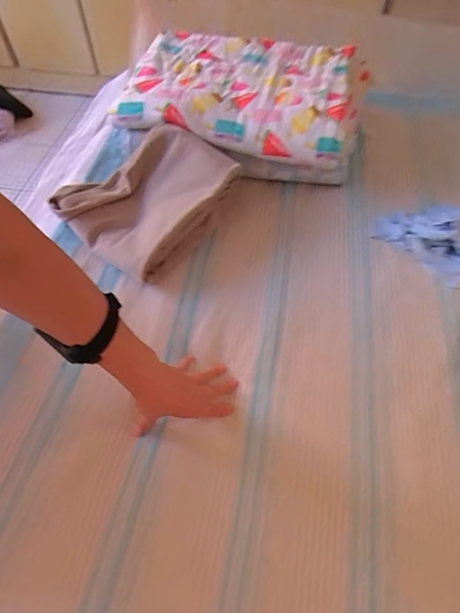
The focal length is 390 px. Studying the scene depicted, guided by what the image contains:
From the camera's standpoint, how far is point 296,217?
813 mm

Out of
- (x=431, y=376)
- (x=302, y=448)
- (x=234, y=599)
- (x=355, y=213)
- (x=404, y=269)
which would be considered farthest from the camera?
(x=355, y=213)

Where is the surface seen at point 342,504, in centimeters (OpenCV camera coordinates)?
(14.4, 25.4, 49.5)

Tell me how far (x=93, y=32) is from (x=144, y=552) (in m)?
1.913

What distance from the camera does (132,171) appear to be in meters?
0.797

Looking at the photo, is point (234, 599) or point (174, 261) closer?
point (234, 599)

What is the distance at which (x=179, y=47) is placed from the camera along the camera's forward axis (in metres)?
0.921

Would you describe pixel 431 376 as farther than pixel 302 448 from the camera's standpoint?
Yes

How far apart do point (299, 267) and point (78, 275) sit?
0.457m

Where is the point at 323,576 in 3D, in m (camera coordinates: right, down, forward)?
(0.113, 0.327, 0.466)

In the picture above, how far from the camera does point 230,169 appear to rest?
2.456ft

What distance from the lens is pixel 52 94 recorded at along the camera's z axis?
1862mm

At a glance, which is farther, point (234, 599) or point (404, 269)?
point (404, 269)

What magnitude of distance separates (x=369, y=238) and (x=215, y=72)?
1.618 ft

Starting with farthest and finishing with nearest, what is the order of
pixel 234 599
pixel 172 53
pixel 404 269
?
pixel 172 53
pixel 404 269
pixel 234 599

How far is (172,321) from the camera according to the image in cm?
68.4

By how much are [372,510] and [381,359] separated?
0.756 feet

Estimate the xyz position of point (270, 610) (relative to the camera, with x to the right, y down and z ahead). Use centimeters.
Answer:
(4.8, 36.1, 45.8)

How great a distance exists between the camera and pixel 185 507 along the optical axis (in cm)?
51.8

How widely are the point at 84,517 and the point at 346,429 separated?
374 millimetres

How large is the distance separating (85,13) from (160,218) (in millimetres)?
1393

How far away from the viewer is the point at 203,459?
545 millimetres

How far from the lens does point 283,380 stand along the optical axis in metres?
0.617
